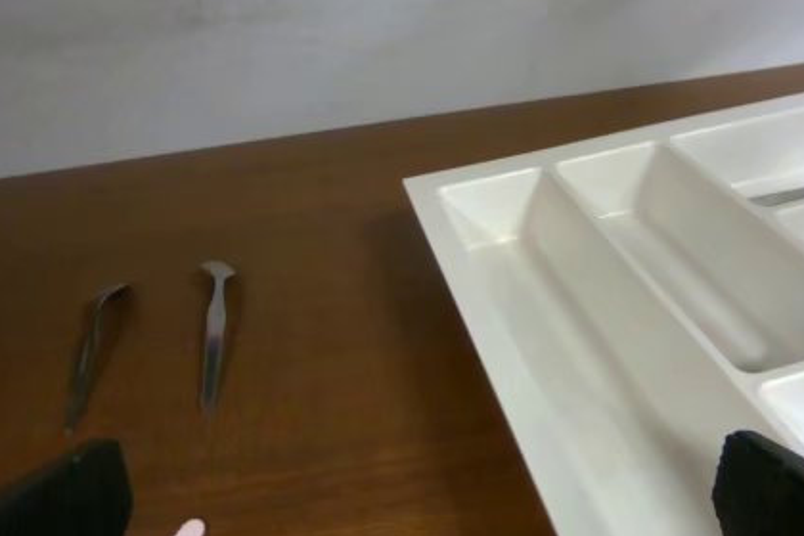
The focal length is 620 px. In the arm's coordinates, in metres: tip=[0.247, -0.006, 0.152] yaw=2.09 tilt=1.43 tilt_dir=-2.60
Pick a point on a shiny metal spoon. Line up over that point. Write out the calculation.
Shiny metal spoon: at (215, 335)
Spot straight below the gripper: below the picture
Error right in the picture ≈ -0.147 m
Error up in the picture ≈ 0.219 m
Picture right, in the arm's axes = (cos(yaw), sin(yaw)) = (cos(2.09), sin(2.09)) = (-0.496, 0.868)
Picture up, in the arm's axes = (-sin(yaw), cos(yaw)) = (-0.868, -0.496)
Move = error right × picture right + error up × picture up = -0.147 × (-0.496, 0.868) + 0.219 × (-0.868, -0.496) = (-0.117, -0.236) m
Goal = tip + move = (0.247, -0.006) + (-0.117, -0.236) = (0.130, -0.242) m
Distance to move = √((-0.117)² + (-0.236)²) = 0.263 m
Already lined up (within 0.02 m)? 0.263 ≥ 0.02, so no
